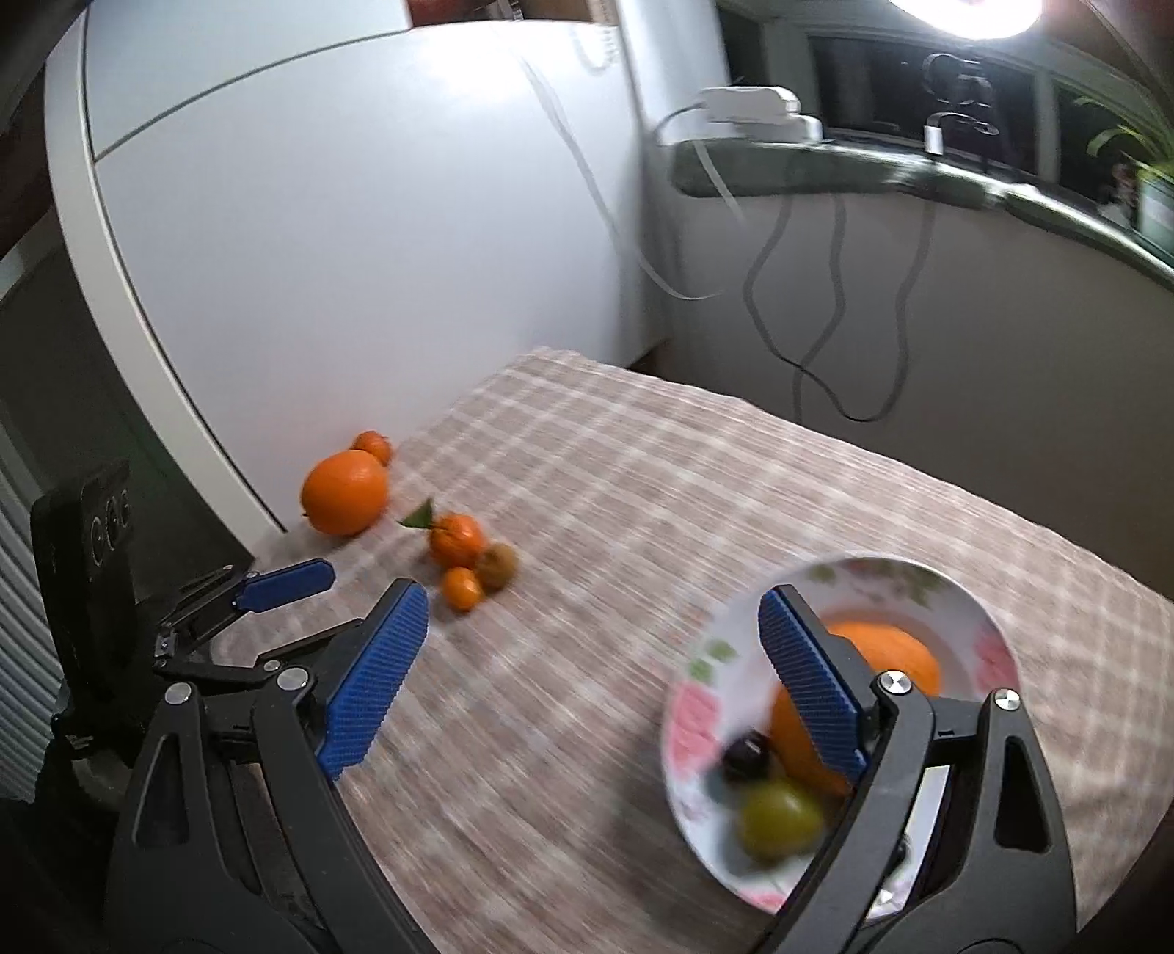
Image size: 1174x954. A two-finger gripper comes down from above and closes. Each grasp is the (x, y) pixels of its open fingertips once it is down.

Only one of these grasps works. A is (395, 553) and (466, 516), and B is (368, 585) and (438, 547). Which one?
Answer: A

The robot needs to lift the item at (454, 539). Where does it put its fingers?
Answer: [[418, 585], [510, 525]]

